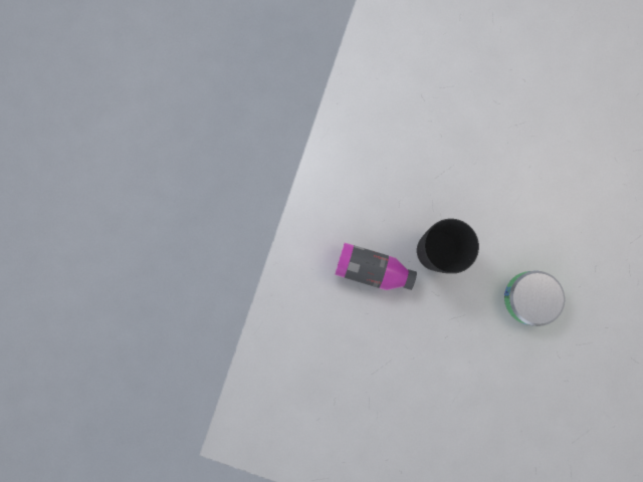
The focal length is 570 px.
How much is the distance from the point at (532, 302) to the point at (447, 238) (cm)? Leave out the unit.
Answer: 16
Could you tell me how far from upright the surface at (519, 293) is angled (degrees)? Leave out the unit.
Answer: 89
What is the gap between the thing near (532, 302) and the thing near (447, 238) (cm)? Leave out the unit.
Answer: 9
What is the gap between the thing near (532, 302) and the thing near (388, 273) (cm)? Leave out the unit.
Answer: 15
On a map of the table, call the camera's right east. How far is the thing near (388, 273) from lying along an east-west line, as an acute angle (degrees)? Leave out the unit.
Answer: 17
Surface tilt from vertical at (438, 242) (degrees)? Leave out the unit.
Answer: 90
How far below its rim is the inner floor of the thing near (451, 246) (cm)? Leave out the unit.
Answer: 10
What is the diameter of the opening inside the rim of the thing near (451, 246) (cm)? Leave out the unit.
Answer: 7
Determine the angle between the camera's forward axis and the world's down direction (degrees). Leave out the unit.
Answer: 5
